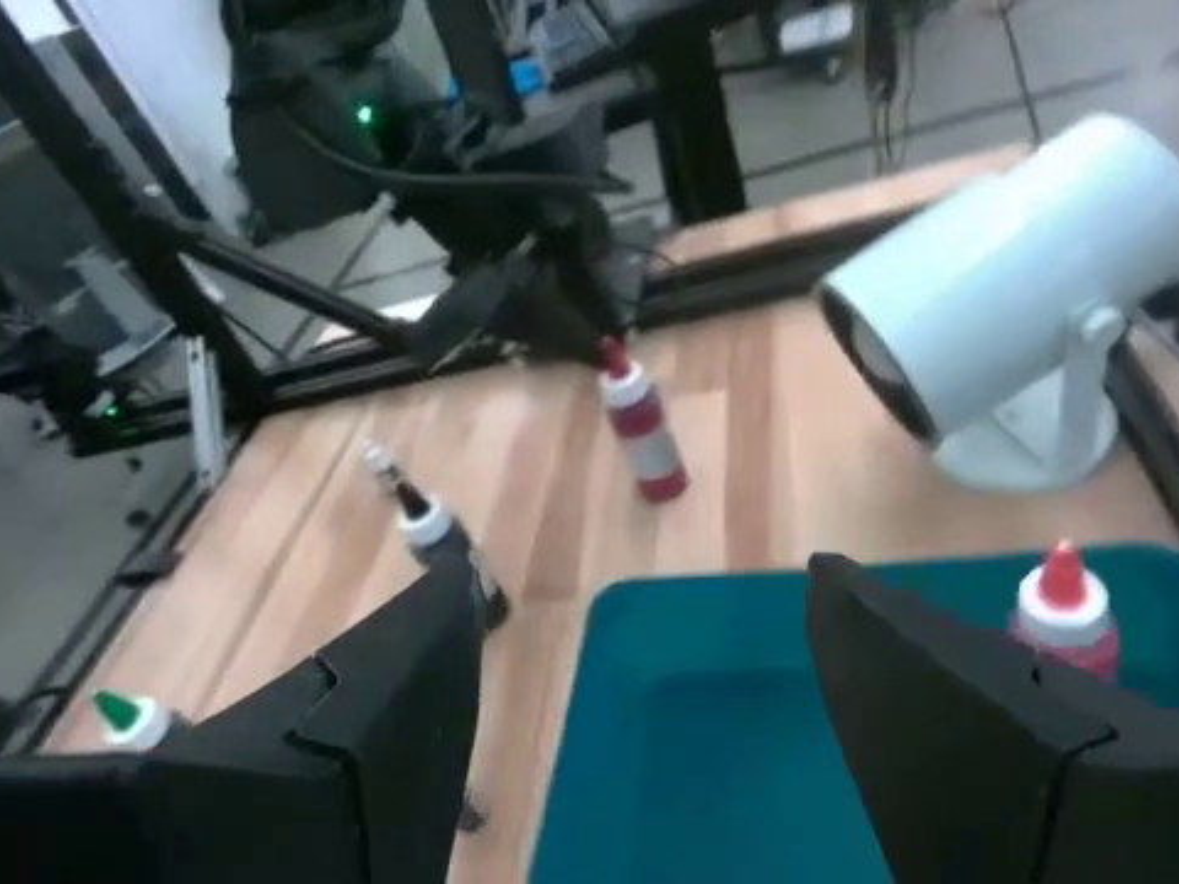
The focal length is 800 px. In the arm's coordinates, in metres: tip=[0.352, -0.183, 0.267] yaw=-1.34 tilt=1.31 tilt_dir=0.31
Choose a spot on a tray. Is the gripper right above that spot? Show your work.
Tray: at (715, 737)
Spot straight below the gripper: below the image
Offset right in the image ≈ -0.016 m
Offset up in the image ≈ 0.155 m
Image right, in the arm's axes = (cos(yaw), sin(yaw)) = (cos(-1.34), sin(-1.34)) = (0.229, -0.973)
Image up, in the arm's axes = (-sin(yaw), cos(yaw)) = (0.973, 0.229)
Move = offset right · image right + offset up · image up = -0.016 · (0.229, -0.973) + 0.155 · (0.973, 0.229) = (0.147, 0.051) m
New position = tip + move = (0.352, -0.183) + (0.147, 0.051) = (0.499, -0.132) m
Length of the move = √(0.147² + 0.051²) = 0.156 m
Lined up (within 0.02 m)? 0.156 ≥ 0.02, so no
